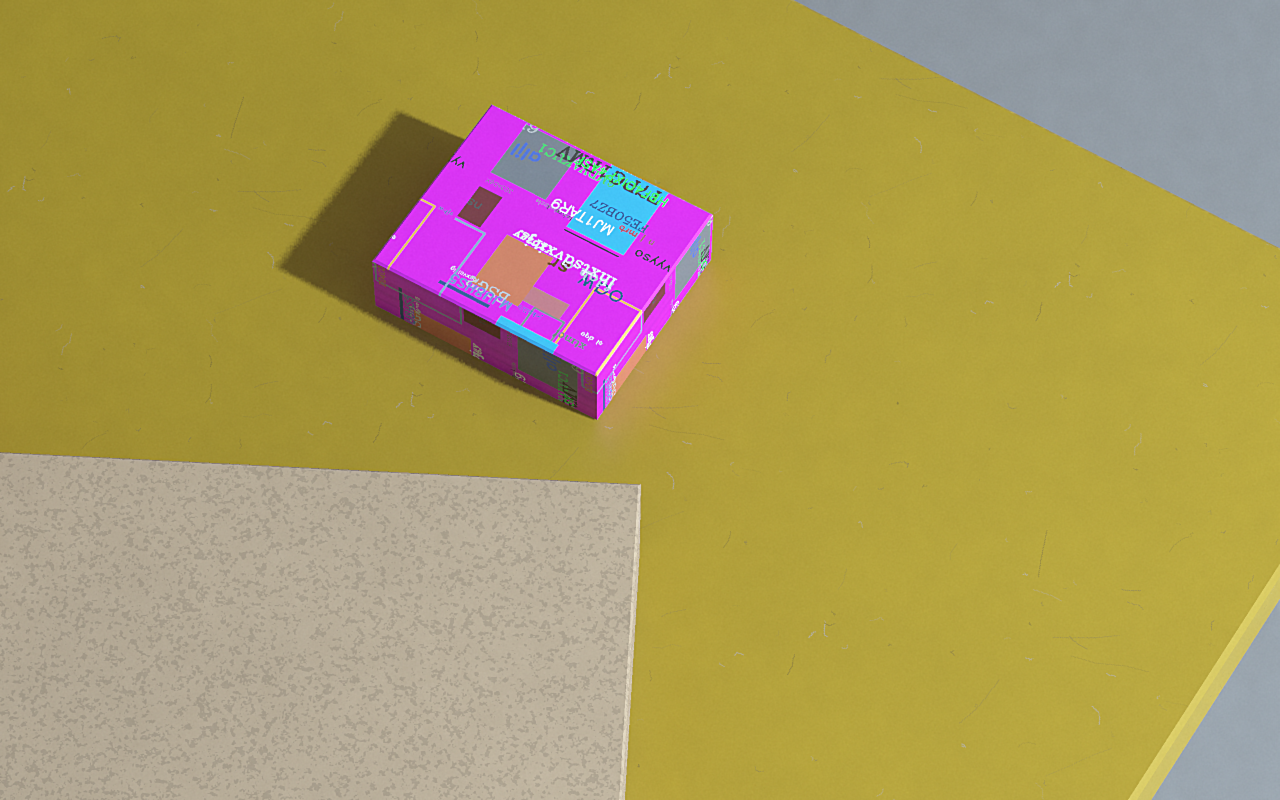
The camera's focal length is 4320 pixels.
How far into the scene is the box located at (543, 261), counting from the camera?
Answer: approximately 142 centimeters
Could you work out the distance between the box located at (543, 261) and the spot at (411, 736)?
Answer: approximately 19 centimeters
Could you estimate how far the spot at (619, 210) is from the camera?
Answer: approximately 143 centimeters
